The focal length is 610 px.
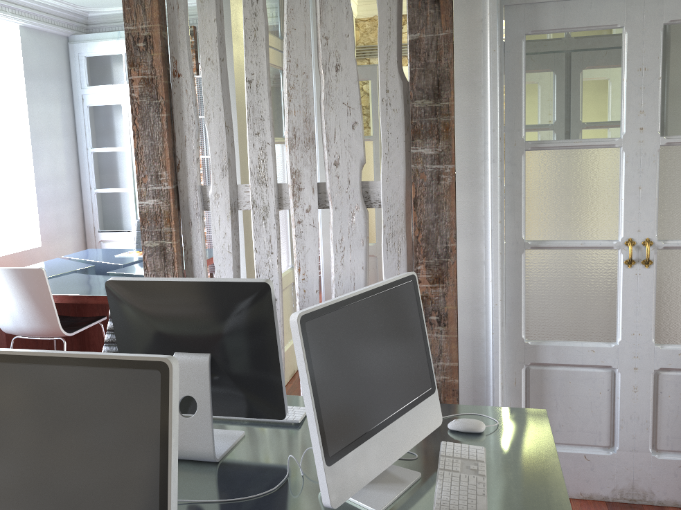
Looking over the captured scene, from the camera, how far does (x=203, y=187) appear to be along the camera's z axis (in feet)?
9.32

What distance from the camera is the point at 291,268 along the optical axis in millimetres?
4213

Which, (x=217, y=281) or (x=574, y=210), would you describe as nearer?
(x=217, y=281)

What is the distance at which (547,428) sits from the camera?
1.78 meters

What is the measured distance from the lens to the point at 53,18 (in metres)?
5.92

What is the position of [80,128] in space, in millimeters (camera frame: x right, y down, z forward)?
(-2750, -1338, 6401)

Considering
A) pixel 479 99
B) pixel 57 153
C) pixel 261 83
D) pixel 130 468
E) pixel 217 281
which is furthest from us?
pixel 57 153

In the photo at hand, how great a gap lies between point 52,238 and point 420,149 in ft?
15.9

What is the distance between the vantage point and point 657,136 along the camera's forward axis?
238 centimetres

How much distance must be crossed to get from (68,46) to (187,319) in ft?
18.8

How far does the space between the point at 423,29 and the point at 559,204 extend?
2.97 feet

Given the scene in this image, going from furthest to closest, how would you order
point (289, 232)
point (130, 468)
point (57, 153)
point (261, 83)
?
point (57, 153)
point (289, 232)
point (261, 83)
point (130, 468)

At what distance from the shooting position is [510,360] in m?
2.66

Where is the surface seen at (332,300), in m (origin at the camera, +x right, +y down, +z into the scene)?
(-0.02, 0.10, 1.37)

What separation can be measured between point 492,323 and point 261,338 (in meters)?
1.26

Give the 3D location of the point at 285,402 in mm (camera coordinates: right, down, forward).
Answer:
(-152, 409, 1728)

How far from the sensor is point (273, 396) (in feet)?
5.61

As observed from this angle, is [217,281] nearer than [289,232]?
Yes

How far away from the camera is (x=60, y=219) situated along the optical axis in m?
6.24

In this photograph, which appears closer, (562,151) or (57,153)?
(562,151)

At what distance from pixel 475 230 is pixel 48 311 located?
8.54 ft

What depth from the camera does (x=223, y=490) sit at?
1529mm

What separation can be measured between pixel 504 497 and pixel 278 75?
3117 millimetres
